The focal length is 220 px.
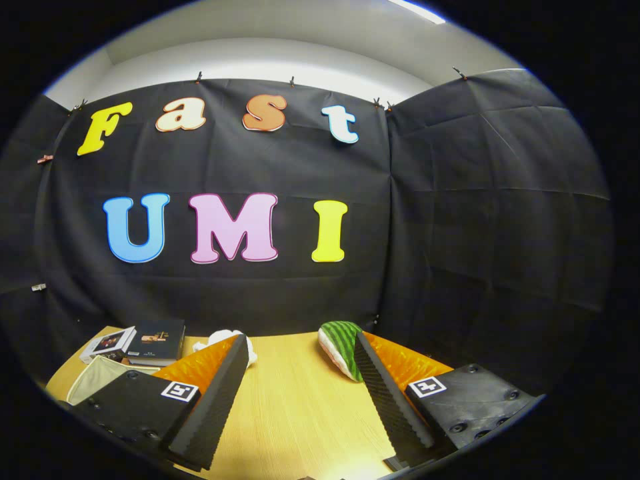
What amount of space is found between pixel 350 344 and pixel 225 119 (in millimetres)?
1143

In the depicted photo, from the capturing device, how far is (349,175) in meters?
1.070

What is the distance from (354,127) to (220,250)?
1020 mm

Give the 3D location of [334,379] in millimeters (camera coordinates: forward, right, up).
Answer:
(521, 53, -471)

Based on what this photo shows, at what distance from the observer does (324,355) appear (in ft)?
2.152

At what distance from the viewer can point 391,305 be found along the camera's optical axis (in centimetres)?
111.3

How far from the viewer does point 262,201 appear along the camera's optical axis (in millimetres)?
905

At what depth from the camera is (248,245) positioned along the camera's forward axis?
89.4 centimetres

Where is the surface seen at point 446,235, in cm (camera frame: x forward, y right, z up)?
(87.2, 57.2, 2.8)

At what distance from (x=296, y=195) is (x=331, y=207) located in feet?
0.608

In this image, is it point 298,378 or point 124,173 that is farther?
point 124,173

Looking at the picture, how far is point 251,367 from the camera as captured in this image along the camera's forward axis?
562mm

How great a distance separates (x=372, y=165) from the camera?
113.0 cm

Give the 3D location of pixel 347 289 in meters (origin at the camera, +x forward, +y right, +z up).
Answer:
(1.099, 0.142, -0.293)

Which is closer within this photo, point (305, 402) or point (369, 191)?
point (305, 402)

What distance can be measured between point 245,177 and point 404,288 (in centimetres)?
98.7

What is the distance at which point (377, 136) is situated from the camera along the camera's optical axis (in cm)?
114.4

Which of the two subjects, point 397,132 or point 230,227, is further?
point 397,132

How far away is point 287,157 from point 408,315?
106.4 cm

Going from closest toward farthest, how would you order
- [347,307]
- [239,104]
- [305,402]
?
[305,402] < [239,104] < [347,307]

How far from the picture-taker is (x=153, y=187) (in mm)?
702

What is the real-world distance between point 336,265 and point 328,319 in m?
0.330

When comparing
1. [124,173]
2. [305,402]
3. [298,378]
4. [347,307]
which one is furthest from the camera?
[347,307]
